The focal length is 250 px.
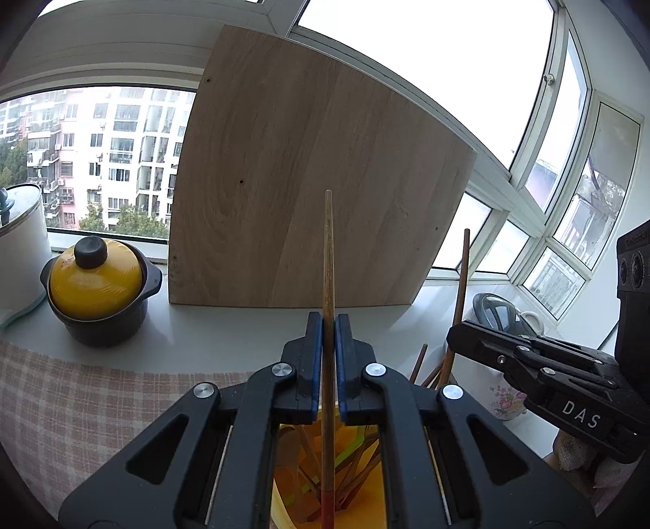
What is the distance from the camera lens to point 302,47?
0.243 meters

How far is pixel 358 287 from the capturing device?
49.9 centimetres

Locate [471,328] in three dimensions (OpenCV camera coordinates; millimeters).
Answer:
(85, 41, 124)

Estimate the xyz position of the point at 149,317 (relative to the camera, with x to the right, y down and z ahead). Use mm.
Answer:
(-266, 91, 301)

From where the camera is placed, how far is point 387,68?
1.213 feet

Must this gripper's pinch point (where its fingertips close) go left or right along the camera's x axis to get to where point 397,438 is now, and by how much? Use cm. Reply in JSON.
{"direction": "right", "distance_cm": 1.8}

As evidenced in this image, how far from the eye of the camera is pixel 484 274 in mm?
1056

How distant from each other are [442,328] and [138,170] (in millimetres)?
755

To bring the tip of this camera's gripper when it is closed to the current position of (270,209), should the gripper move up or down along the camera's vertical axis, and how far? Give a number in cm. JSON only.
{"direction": "up", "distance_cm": 10.2}

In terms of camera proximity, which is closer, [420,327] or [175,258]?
[175,258]

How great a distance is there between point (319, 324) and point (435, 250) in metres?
0.521

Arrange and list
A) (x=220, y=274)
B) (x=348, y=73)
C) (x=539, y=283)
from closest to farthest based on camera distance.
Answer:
(x=348, y=73), (x=220, y=274), (x=539, y=283)

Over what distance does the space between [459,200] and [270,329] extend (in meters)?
0.487

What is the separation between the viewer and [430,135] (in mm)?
392

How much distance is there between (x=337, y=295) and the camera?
0.484m

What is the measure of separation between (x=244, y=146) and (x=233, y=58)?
4.82 inches

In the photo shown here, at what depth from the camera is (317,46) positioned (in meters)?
0.299

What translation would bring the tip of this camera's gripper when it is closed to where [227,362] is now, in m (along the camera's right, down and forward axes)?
(-0.136, 0.111, 0.175)

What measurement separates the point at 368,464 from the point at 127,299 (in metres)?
0.320

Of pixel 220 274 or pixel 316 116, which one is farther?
pixel 220 274

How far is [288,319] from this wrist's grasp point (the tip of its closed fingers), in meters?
0.310

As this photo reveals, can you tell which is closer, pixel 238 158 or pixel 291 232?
pixel 238 158

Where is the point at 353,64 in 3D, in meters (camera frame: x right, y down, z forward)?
(0.047, -0.331, 0.338)

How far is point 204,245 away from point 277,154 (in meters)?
0.163

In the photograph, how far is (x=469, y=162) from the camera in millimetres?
471

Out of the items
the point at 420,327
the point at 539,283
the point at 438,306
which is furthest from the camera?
the point at 539,283

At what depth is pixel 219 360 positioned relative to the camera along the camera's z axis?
0.993 feet
